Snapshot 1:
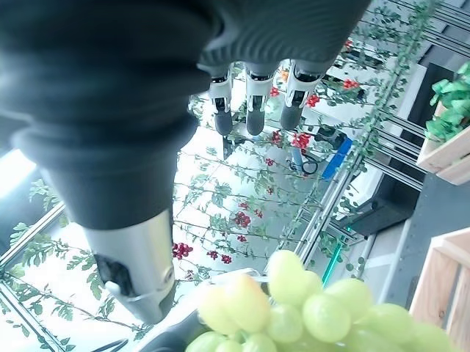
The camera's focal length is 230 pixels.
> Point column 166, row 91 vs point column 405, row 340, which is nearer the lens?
Point column 166, row 91.
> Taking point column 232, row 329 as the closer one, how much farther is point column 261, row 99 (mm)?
47 mm.
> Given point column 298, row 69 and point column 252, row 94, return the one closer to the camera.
Point column 298, row 69.
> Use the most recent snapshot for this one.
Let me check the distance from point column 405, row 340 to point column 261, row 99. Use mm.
174 mm.
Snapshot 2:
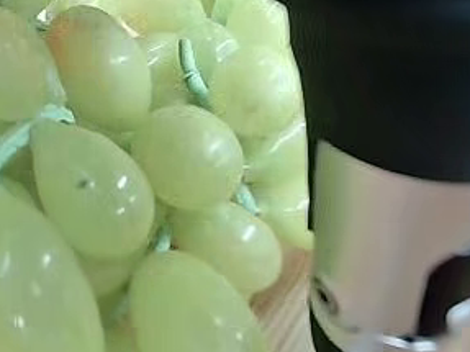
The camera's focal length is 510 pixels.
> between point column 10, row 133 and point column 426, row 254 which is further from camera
Point column 10, row 133.
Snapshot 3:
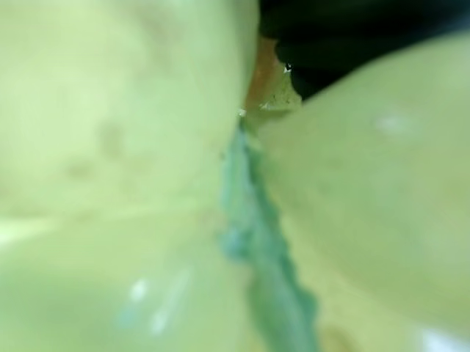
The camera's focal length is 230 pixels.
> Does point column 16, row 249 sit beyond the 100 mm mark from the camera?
No.
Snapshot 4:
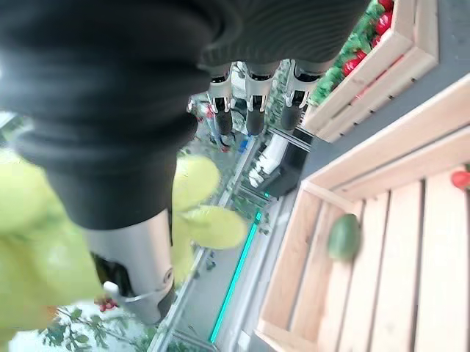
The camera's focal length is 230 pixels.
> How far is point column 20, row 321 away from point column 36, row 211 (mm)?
50 mm.
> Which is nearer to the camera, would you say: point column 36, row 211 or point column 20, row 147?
Point column 20, row 147.
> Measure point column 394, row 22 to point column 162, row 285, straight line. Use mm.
726 mm.
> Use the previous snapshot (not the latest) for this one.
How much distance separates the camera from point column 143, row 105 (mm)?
77 mm.
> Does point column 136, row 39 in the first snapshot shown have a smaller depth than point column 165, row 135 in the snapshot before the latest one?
Yes.
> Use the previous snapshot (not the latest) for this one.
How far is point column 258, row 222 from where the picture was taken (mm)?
84 mm.
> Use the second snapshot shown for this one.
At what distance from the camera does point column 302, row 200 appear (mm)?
157 mm.
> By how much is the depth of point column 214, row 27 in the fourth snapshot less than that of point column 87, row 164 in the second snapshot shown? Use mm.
47 mm.
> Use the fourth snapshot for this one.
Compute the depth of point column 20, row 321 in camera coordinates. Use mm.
97 mm.
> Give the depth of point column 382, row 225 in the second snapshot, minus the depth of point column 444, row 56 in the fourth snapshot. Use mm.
-425 mm.
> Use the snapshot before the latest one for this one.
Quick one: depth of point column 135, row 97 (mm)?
76 mm.
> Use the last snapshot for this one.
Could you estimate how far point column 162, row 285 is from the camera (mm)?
80 mm.
